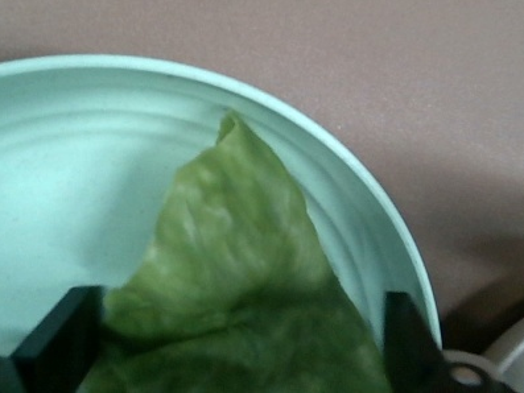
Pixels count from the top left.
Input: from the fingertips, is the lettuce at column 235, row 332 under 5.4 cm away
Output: yes
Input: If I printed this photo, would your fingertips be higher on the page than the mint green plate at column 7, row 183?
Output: no
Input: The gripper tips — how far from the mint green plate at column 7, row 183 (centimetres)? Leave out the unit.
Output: 8.2
